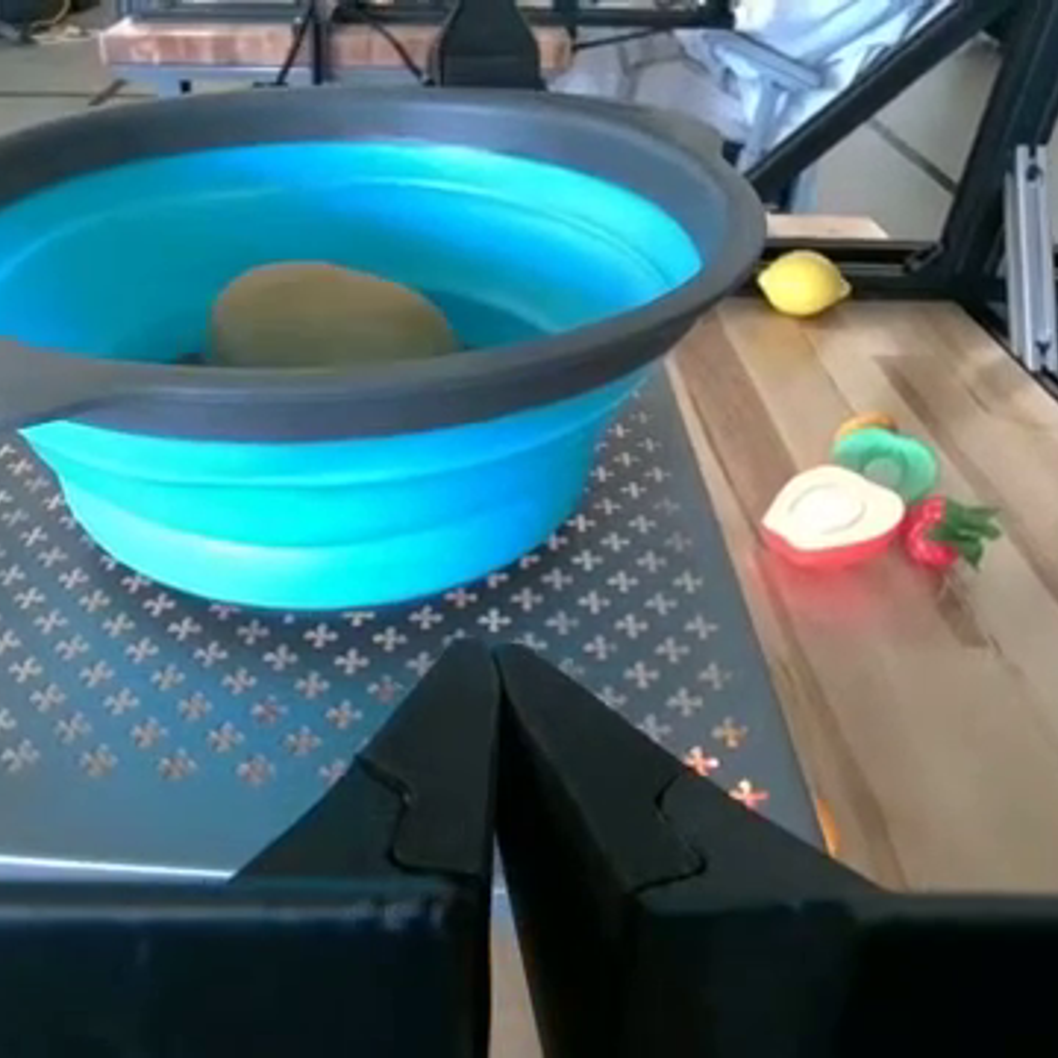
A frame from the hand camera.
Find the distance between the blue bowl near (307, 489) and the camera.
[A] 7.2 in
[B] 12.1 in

A

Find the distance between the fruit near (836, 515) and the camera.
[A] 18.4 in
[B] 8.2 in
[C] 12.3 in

A

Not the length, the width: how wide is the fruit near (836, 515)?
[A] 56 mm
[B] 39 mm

A

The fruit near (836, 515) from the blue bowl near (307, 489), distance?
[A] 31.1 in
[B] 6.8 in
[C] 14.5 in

C

